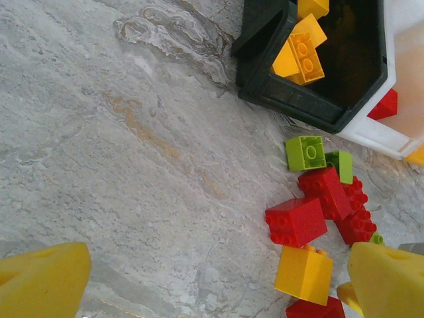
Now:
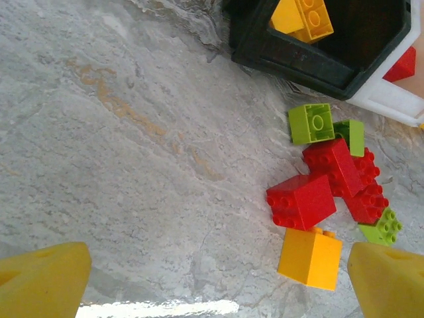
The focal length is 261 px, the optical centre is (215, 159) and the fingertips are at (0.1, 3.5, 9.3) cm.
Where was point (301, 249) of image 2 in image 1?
[296, 265]
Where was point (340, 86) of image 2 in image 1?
[330, 121]
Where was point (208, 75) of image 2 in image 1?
[217, 108]
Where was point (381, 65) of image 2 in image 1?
[365, 105]
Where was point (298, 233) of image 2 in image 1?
[293, 250]
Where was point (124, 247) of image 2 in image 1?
[139, 253]
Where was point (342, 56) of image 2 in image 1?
[332, 97]
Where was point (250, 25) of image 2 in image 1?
[255, 69]
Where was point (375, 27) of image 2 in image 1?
[359, 74]
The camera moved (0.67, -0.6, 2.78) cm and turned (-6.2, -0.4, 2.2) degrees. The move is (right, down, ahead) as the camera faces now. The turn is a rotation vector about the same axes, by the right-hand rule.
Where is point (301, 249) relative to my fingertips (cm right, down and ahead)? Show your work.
In image 1: (296, 265)
Lens distortion: small
With the camera's turn undone = (296, 265) rotated by (6.2, 0.4, -2.2) degrees = (298, 231)
Shift in y = 231 - 249 = -18 px
Pixels from centre = 231 - 159 = 72 px
Depth = (focal length · move down - pixels from centre · move ahead) / shift = (261 · (-0.6) - 72 · 2.78) / (-18) = (-156.6 - 200.16) / (-18) = -356.76 / (-18) = 19.8 cm
Right of the camera = (x - centre x) · depth / focal length = (301 - 215) · 19.8 / 261 = 6.5 cm
Down from the camera = (y - centre y) · depth / focal length = (249 - 159) · 19.8 / 261 = 6.8 cm
Offset = (right, down, depth) - fingertips = (6.5, 6.8, 19.8) - (0.1, 3.5, 9.3) = (6.4, 3.3, 10.5) cm
Between the fingers? no
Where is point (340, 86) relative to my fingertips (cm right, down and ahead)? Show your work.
In image 1: (330, 121)
Lens distortion: small
With the camera's turn undone = (330, 121) rotated by (6.2, 0.4, -2.2) degrees = (333, 87)
Shift in x = 333 - 340 = -7 px, too small to triangulate
Depth ≈ 21.6 cm
Right of the camera ≈ 10.5 cm
Down from the camera ≈ -6.1 cm
Offset = (right, down, depth) - fingertips = (10.5, -6.1, 21.6) - (0.1, 3.5, 9.3) = (10.4, -9.6, 12.3) cm
Between the fingers? no
